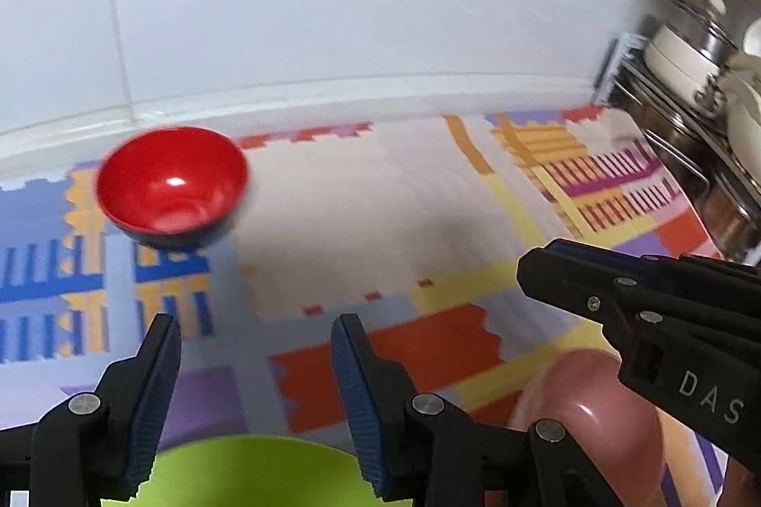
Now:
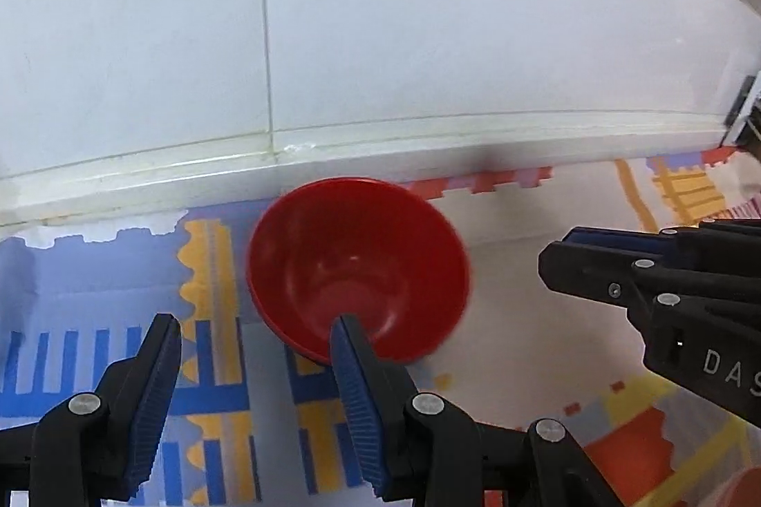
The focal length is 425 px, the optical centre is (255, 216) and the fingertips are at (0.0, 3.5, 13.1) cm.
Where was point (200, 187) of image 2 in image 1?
[82, 147]
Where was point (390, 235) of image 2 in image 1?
[205, 167]
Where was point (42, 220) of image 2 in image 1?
out of view
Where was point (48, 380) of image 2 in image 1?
out of view
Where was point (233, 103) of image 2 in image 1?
[101, 85]
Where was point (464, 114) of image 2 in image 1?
[285, 83]
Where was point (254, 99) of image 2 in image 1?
[115, 82]
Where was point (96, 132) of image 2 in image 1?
[12, 111]
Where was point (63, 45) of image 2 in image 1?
out of view
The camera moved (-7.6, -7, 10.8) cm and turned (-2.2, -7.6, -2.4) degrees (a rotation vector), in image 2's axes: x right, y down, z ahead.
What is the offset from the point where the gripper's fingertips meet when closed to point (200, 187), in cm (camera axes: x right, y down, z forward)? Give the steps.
In image 1: (82, 147)
Lens distortion: too large to triangulate
Depth by eye ≈ 30.3 cm
Right of the camera = (x - centre x) × depth / focal length = (200 - 255) × 30.3 / 425 = -3.9 cm
Down from the camera = (y - centre y) × depth / focal length = (187 - 216) × 30.3 / 425 = -2.1 cm
From the fingertips = (right, down, depth) - fingertips = (-3.9, -2.1, 30.3) - (0.0, 3.5, 13.1) = (-3.9, -5.6, 17.2) cm
Is that point where the fingertips would close? no
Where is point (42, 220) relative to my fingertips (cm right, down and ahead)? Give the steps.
In image 1: out of view, so can't triangulate
Depth by eye ≈ 30.3 cm
Right of the camera ≈ -16.7 cm
Down from the camera ≈ 0.3 cm
From the fingertips = (right, down, depth) - fingertips = (-16.7, 0.3, 30.3) - (0.0, 3.5, 13.1) = (-16.7, -3.2, 17.2) cm
Is that point where the fingertips would close? no
